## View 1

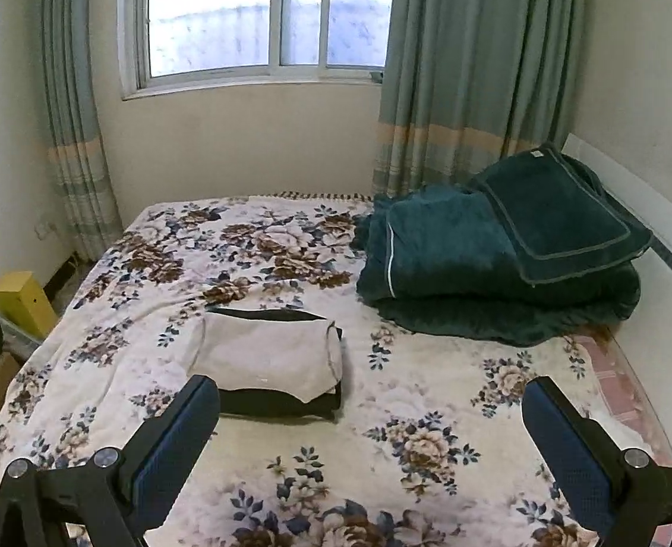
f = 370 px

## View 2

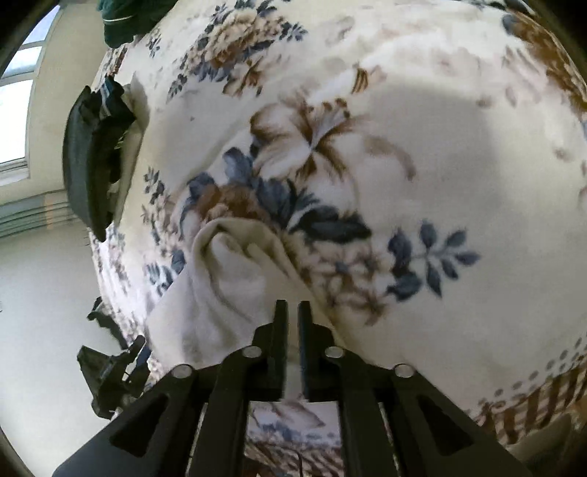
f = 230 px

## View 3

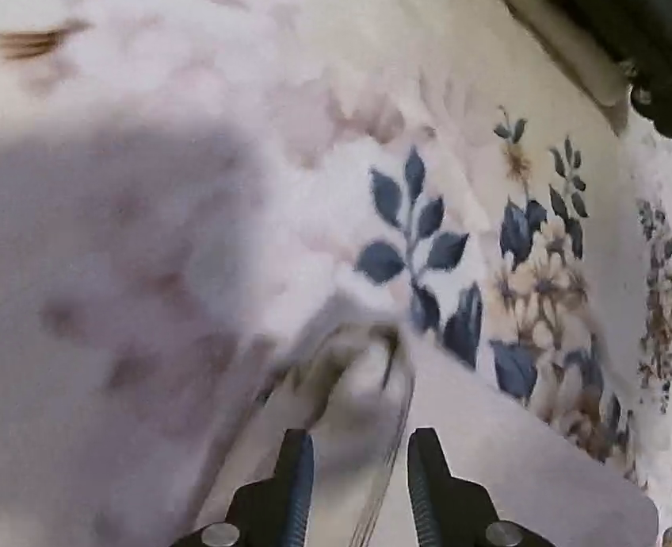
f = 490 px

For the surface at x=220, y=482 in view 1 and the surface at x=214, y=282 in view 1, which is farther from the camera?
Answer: The surface at x=214, y=282 in view 1, by depth.
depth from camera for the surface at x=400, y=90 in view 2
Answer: 13.5cm or so.
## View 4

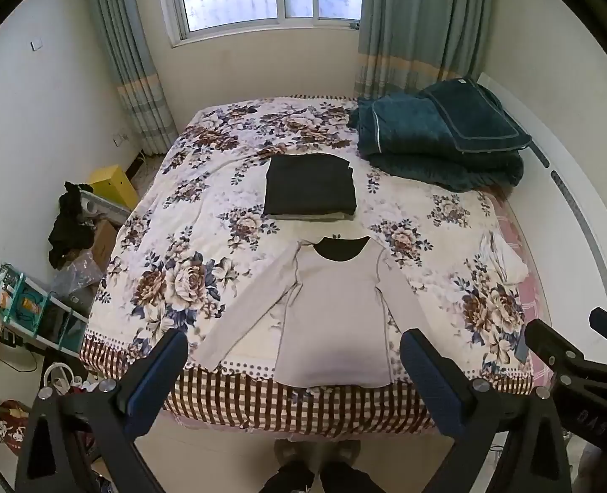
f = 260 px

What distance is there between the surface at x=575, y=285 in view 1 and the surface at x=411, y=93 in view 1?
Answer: I'd say 105.1cm.
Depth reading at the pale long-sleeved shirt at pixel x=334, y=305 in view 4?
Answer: Looks like 76.4cm.
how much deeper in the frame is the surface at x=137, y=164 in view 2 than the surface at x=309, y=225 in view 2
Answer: The surface at x=137, y=164 in view 2 is farther by 18.1cm.
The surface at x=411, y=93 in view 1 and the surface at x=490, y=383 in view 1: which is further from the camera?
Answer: Probably the surface at x=411, y=93 in view 1.
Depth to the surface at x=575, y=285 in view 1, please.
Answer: Depth: 77.7cm.
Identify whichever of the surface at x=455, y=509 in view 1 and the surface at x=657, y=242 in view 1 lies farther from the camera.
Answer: The farther one is the surface at x=657, y=242 in view 1.
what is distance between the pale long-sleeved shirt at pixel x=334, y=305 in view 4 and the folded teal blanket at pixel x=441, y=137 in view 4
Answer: Estimated: 81.7cm.
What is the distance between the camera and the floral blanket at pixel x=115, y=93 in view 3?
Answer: Its depth is about 15.3cm.
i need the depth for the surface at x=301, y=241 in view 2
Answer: Approximately 21.4cm.
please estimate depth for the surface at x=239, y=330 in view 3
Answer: I'd estimate 17.9cm.
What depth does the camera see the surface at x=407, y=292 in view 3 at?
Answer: Roughly 23.0cm.
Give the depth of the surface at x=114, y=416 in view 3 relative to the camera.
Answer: The depth is 15.0cm.
